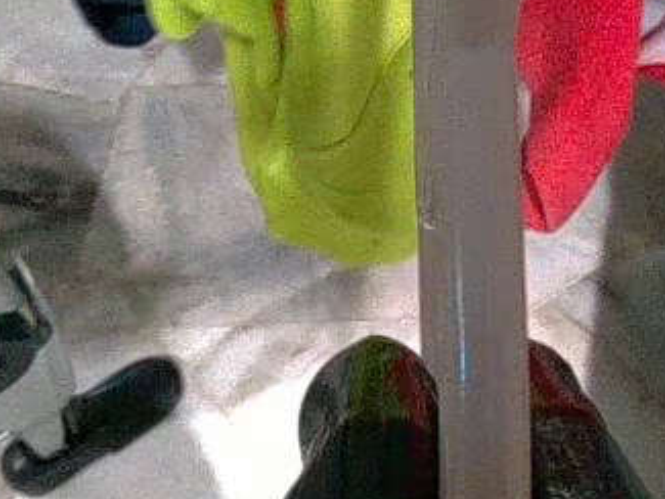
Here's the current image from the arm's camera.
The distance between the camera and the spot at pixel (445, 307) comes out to seven centimetres.
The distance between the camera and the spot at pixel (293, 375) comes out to seventy-nine centimetres.
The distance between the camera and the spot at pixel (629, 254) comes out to eighty-two centimetres.
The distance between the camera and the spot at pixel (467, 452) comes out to six centimetres.
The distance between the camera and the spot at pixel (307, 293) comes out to eighty-two centimetres.
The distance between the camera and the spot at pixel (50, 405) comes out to sixty-one centimetres.
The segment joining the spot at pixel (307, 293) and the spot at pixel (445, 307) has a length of seventy-six centimetres.
